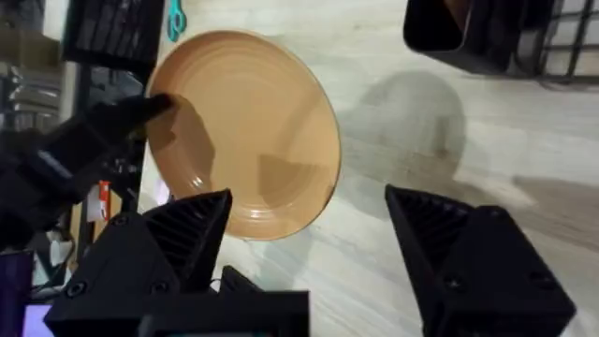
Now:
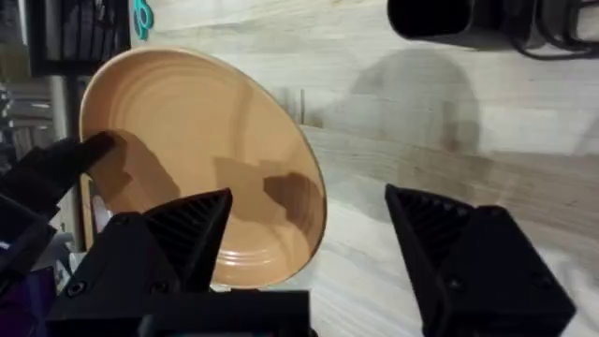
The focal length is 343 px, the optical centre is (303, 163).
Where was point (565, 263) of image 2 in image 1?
hidden
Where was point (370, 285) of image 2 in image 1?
[356, 275]
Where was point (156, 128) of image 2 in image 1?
[209, 96]
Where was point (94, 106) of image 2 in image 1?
[165, 69]
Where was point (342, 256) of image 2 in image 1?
[333, 247]
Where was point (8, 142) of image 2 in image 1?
[9, 125]
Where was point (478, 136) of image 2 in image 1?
[464, 146]
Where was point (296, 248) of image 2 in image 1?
[308, 205]
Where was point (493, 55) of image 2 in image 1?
[481, 82]
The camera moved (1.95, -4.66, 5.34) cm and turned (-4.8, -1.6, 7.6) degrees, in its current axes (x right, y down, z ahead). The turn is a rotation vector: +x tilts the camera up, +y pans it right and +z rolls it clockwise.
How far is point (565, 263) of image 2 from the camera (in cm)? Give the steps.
Match in image 1: hidden, so can't triangulate
Depth ≈ 27.0 cm
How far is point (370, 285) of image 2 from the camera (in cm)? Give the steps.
Match in image 1: (356, 275)
Lens distortion: small
Corrected for the turn = (356, 275) rotated by (4.8, 1.6, -7.6) degrees = (377, 236)
Disparity in y = 236 - 285 = -49 px
Pixels from centre = 236 - 163 = 73 px
Depth = (focal length * move down - pixels from centre * move ahead) / disparity = (343 * (-4.66) - 73 * 5.34) / (-49) = (-1598.38 - 389.82) / (-49) = -1988.2 / (-49) = 40.6 cm
